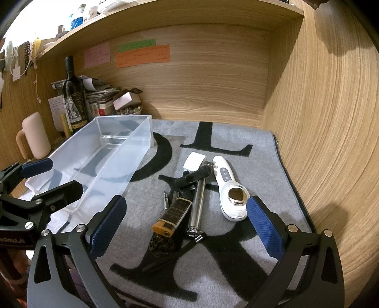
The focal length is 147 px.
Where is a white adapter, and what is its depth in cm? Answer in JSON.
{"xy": [195, 161], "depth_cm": 25.2}
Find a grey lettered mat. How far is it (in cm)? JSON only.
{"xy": [237, 260], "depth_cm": 13.6}
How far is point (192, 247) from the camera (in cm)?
15.7
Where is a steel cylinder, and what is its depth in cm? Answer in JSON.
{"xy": [198, 206], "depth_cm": 19.7}
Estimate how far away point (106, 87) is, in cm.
44.1
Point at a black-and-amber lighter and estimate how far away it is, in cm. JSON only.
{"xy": [173, 217], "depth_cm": 16.5}
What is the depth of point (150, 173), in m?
0.271
